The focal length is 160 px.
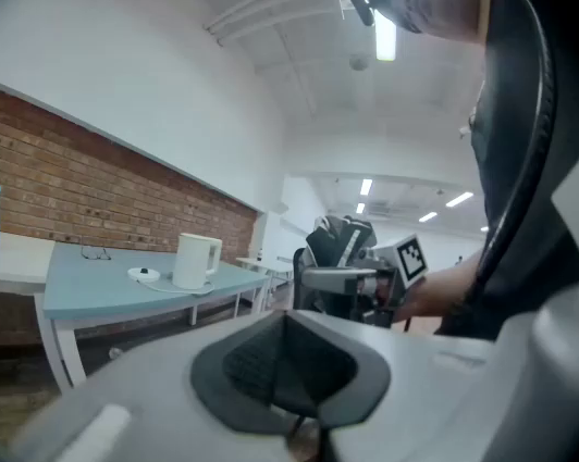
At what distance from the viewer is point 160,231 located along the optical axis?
1.06 m

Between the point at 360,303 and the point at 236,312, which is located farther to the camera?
the point at 236,312

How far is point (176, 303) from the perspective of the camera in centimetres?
49.8

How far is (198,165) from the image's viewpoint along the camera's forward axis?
1.18 m

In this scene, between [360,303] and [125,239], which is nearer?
[360,303]

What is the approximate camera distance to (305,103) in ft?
6.87

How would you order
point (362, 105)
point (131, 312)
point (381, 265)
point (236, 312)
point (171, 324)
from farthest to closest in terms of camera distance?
point (362, 105) → point (236, 312) → point (171, 324) → point (131, 312) → point (381, 265)

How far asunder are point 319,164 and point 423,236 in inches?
195.40

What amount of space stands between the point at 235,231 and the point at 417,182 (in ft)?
8.24

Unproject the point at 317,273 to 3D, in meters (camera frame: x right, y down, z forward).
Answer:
(0.038, 0.058, 0.221)

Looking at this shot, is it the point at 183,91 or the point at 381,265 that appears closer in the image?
the point at 381,265

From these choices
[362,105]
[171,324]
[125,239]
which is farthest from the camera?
[362,105]

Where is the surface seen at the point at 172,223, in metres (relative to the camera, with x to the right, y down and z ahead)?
(-0.963, -0.063, 1.160)

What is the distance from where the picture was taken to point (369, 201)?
4.92m

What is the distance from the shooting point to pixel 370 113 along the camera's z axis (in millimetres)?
2118

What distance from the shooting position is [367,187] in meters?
3.91

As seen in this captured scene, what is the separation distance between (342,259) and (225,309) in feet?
5.49

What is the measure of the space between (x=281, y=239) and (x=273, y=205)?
108.3 cm

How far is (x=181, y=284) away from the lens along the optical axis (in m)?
0.58

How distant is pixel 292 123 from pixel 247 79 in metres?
1.15

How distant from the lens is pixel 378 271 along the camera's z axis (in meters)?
0.22

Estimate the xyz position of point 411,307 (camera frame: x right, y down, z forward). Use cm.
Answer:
(19.3, 11.8, 21.4)

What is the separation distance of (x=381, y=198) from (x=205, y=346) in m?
5.34
